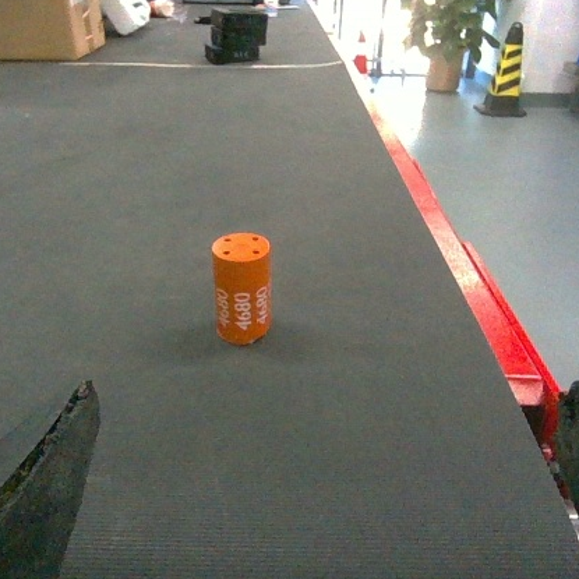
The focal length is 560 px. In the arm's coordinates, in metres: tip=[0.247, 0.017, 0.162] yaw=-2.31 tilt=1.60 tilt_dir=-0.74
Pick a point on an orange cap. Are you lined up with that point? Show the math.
Orange cap: at (242, 289)
Going straight down, the gripper lands: below the picture
Offset right in the picture ~ -0.034 m
Offset up in the picture ~ 0.282 m
Picture right, in the arm's axes = (cos(yaw), sin(yaw)) = (cos(-2.31), sin(-2.31)) = (-0.674, -0.739)
Picture up, in the arm's axes = (-sin(yaw), cos(yaw)) = (0.739, -0.674)
Move = offset right * picture right + offset up * picture up = -0.034 * (-0.674, -0.739) + 0.282 * (0.739, -0.674) = (0.231, -0.165) m
New position = tip + move = (0.247, 0.017) + (0.231, -0.165) = (0.478, -0.148) m
Length of the move = sqrt(0.231**2 + (-0.165)**2) = 0.284 m
Lined up (within 0.02 m)? 0.284 >= 0.02, so no
